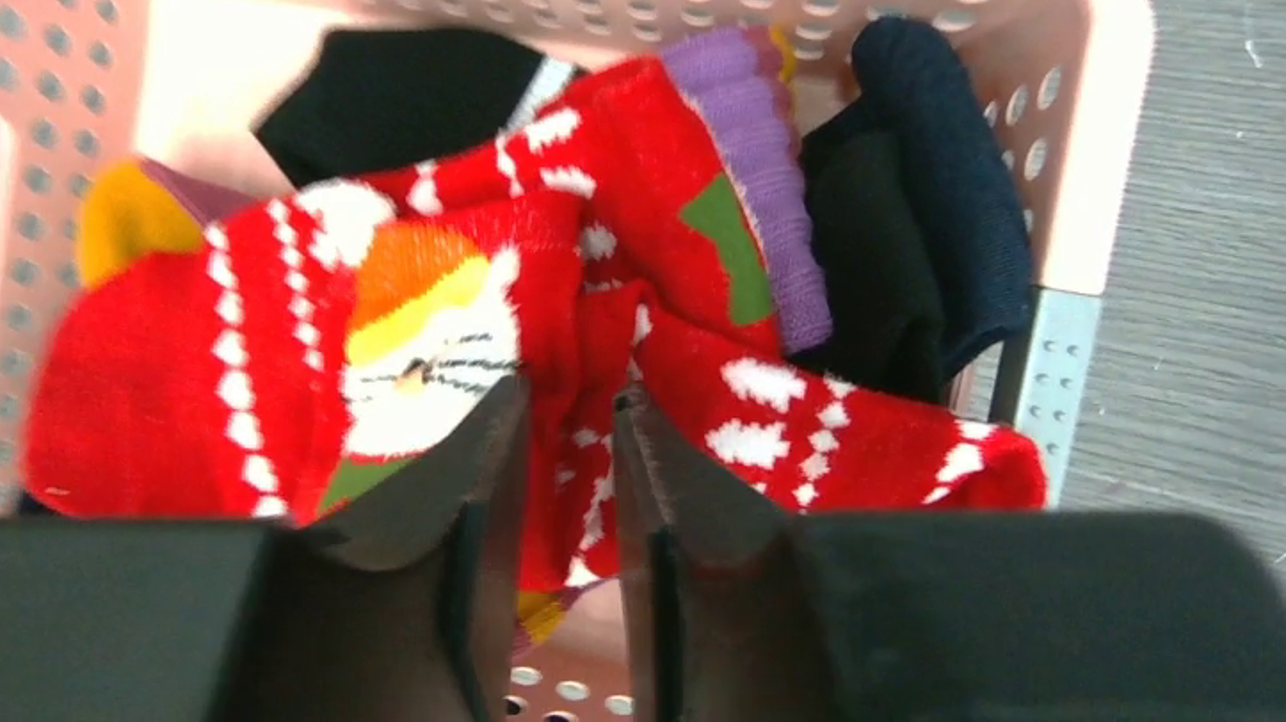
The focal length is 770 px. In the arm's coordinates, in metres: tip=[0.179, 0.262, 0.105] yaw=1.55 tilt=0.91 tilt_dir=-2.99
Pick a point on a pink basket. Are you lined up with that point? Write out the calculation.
Pink basket: pixel (100, 6)
Going straight down, the gripper lands at: (565, 397)
Error right in the image ≈ -0.171 m
Error up in the image ≈ 0.117 m
Image right, in the arm's axes = (cos(yaw), sin(yaw)) = (cos(1.55), sin(1.55)) = (0.021, 1.000)
Image up, in the arm's axes = (-sin(yaw), cos(yaw)) = (-1.000, 0.021)
Move = error right · image right + error up · image up = -0.171 · (0.021, 1.000) + 0.117 · (-1.000, 0.021) = (-0.121, -0.169) m
Target = tip + move = (0.179, 0.262) + (-0.121, -0.169) = (0.058, 0.093) m
Length of the move = √((-0.121)² + (-0.169)²) = 0.208 m
Lined up (within 0.02 m)? 0.208 ≥ 0.02, so no
